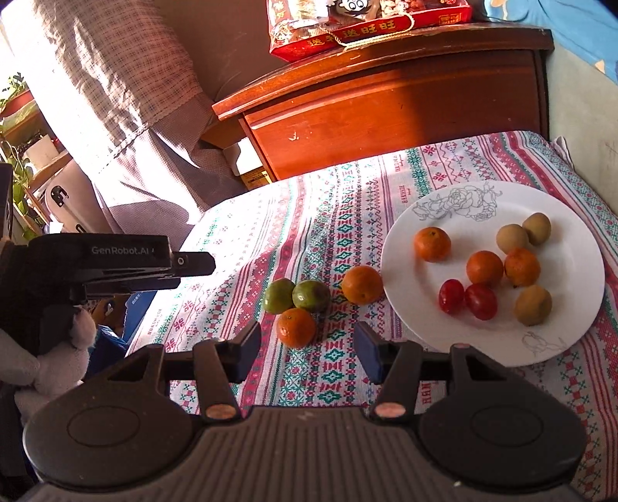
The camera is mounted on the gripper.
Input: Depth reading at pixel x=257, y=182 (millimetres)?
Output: 636
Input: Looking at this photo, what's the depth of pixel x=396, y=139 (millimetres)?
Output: 363
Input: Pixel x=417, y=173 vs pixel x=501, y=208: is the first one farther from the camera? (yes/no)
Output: Yes
